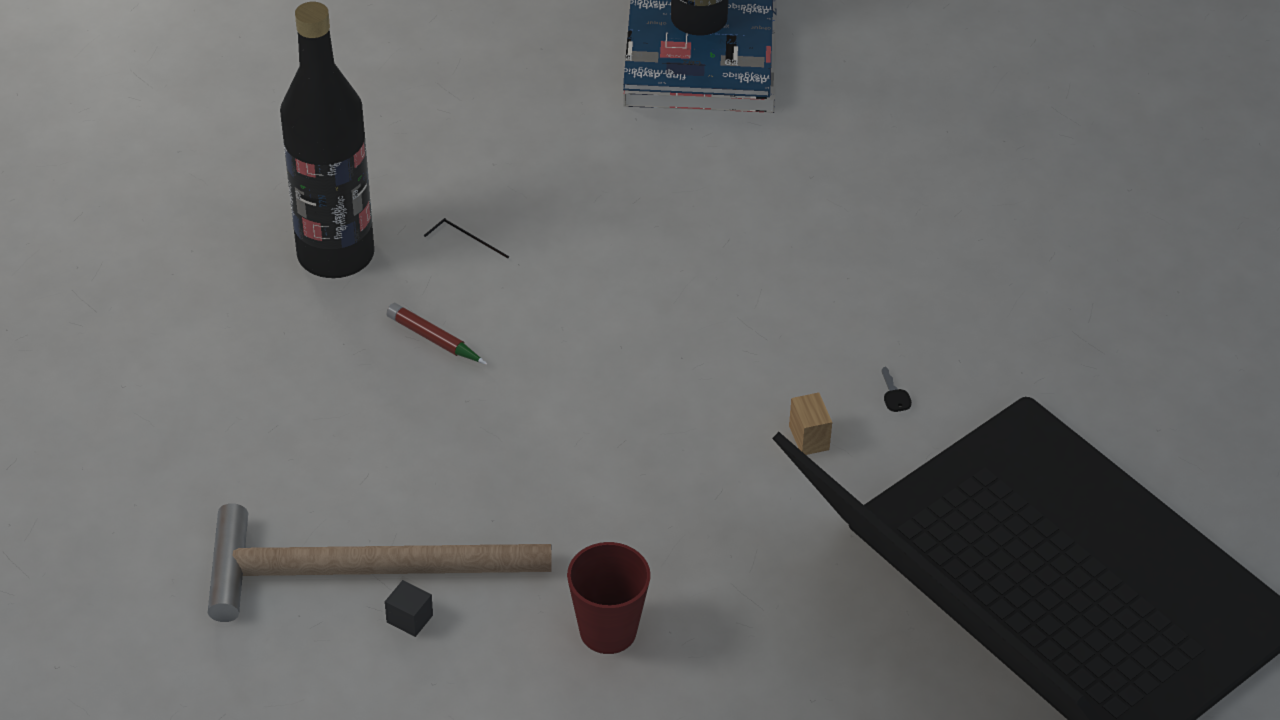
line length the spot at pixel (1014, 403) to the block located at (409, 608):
2 feet
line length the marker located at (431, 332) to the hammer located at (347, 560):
1 foot
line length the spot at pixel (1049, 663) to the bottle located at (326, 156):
3 feet
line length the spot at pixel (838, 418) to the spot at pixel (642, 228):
1 foot
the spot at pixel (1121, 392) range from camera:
8 feet
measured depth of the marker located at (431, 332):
8 feet
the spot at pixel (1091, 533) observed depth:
8 feet
